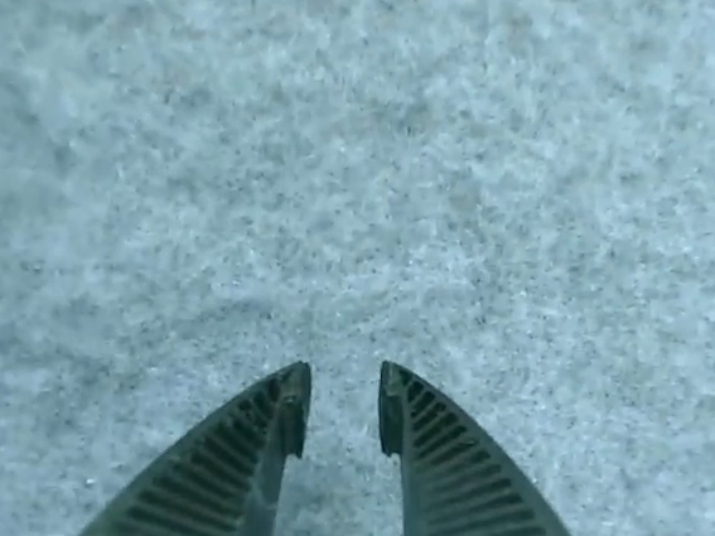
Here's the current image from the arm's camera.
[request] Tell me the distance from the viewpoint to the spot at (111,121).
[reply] It's about 137 millimetres away.
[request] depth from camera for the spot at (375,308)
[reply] 140 millimetres.
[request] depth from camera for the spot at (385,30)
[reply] Around 151 millimetres.
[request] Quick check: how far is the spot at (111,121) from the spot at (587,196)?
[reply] About 122 millimetres apart.
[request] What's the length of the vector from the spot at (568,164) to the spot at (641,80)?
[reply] approx 35 millimetres
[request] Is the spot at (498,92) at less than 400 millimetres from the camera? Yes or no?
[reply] yes
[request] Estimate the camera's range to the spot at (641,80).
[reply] Roughly 160 millimetres from the viewpoint.
